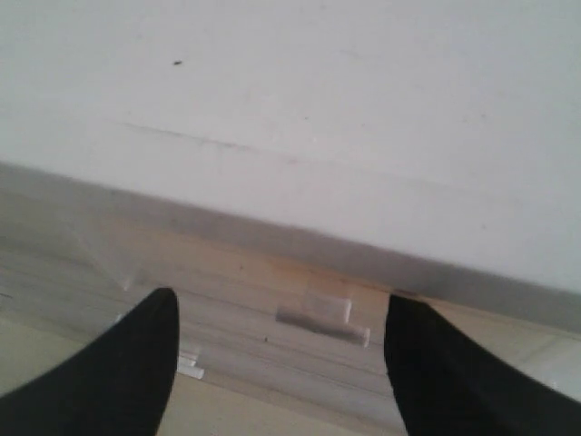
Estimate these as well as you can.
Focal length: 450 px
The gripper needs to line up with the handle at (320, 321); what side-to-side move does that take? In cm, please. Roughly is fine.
1 to the right
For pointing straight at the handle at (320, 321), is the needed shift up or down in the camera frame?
down
